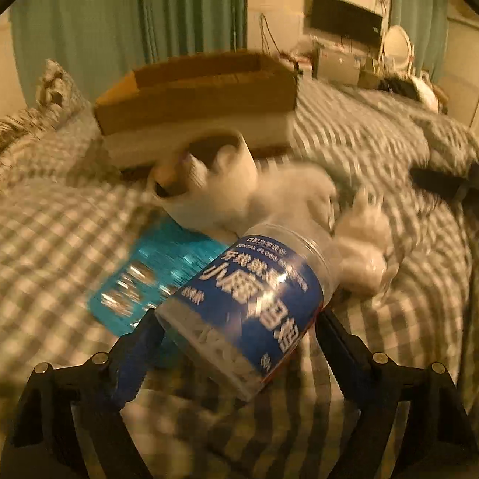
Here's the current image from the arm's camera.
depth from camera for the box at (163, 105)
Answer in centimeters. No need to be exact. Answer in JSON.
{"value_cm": 18}
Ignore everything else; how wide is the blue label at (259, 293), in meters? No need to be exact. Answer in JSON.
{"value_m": 0.05}
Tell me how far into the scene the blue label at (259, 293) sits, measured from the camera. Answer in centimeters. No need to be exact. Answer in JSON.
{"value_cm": 8}
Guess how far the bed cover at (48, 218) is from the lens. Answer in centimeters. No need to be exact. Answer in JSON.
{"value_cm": 13}
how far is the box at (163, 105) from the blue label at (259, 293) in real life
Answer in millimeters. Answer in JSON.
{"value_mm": 201}
